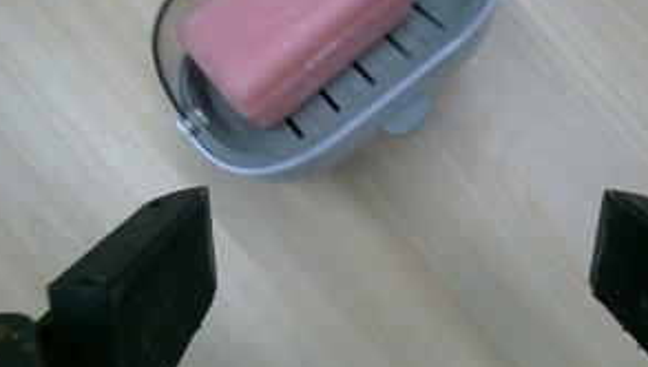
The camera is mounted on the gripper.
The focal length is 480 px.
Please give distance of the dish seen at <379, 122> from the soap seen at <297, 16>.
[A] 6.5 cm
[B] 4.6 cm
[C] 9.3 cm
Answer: B
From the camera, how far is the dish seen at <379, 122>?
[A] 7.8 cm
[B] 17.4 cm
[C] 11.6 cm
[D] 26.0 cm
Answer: B
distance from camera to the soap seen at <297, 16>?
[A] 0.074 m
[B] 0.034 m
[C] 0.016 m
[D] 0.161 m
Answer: D
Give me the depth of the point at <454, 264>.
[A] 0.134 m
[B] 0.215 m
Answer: B
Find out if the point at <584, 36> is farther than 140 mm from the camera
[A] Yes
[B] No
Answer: A
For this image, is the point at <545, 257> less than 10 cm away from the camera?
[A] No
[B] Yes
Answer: A
